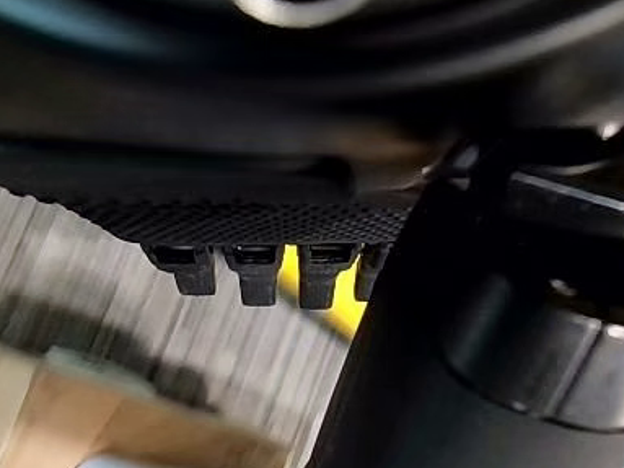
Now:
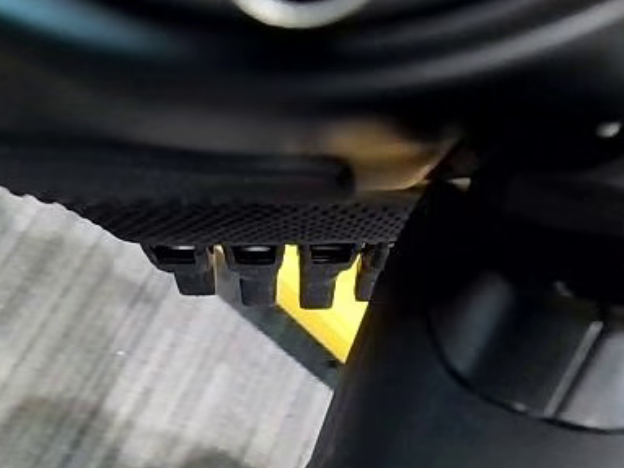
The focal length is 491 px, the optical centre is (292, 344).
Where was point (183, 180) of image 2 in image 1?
on the gripper
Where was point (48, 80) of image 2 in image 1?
on the gripper
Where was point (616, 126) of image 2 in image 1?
on the gripper
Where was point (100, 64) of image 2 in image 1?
on the gripper
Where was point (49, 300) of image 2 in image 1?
out of view
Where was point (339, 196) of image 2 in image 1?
on the gripper
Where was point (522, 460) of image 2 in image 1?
on the gripper
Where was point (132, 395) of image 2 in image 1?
out of view
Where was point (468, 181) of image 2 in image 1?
on the gripper
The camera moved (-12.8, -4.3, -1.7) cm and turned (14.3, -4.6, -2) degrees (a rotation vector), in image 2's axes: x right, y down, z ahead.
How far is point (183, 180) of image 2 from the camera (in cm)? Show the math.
Same point in image 1: it moves with the camera, so can't triangulate
Depth: about 6.1 cm
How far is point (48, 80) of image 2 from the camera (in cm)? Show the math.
Same point in image 1: it moves with the camera, so can't triangulate
Depth: about 4.8 cm
